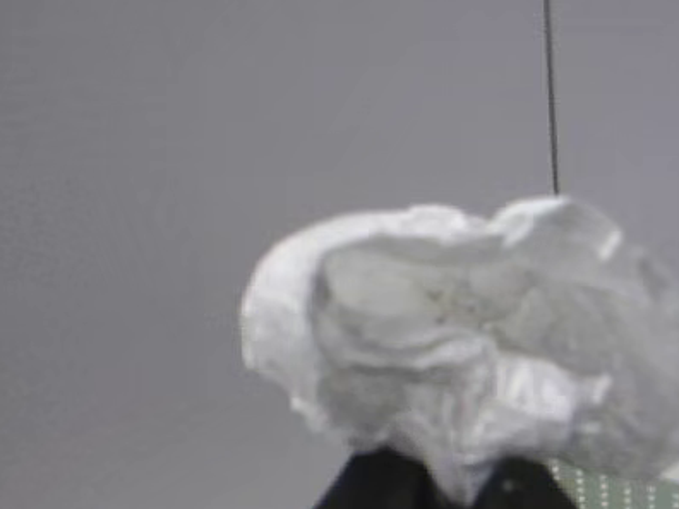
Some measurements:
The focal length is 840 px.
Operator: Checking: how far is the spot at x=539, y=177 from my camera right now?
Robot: about 468 millimeters
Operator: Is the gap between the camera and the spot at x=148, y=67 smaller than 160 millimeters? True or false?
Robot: false
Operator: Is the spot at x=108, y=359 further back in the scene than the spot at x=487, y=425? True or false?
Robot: true
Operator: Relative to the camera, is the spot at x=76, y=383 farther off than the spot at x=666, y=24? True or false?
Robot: false
